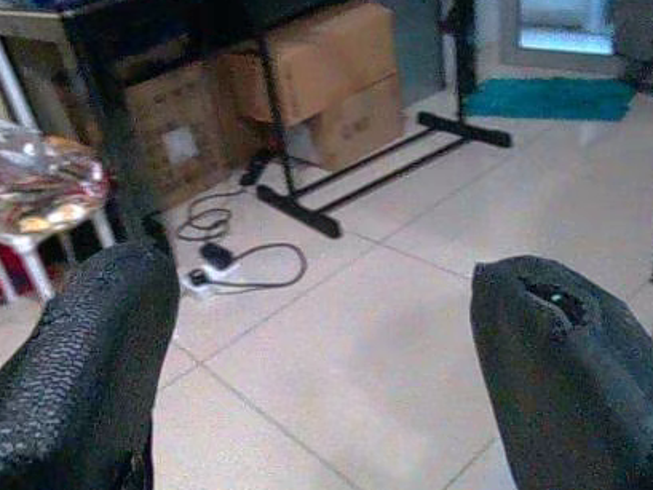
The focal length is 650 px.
Which is nearer to the camera, would you say: the point at <63, 327> or the point at <417, 471>? Reply in plain English.
Looking at the point at <63, 327> and the point at <417, 471>, the camera sits closer to the point at <63, 327>.
How far is the point at <602, 302> from me, looking through this camera? Roughly is fine. Reply in plain English.
Looking through the camera, the point at <602, 302> is about 3 in away.
need distance the point at <265, 423> to the point at <393, 476>
Roughly is fine. Reply in plain English.
Measured point to point, the point at <265, 423> and the point at <393, 476> are 10 in apart.
